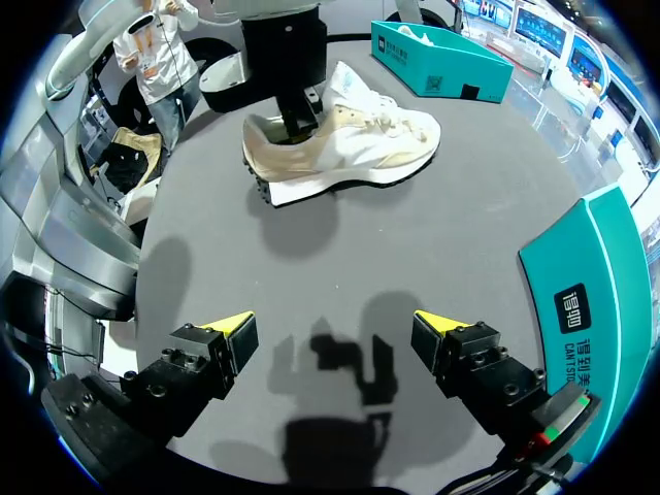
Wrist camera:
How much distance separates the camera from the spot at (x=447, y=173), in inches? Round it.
Maybe 12 in.
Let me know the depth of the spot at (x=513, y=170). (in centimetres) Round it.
30 cm.
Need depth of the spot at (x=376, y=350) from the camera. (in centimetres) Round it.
Depth: 21 cm.
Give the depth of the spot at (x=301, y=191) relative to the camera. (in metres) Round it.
It's about 0.28 m away.
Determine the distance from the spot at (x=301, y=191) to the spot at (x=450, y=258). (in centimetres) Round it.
It comes to 21 cm.
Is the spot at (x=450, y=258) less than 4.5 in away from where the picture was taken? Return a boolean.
False
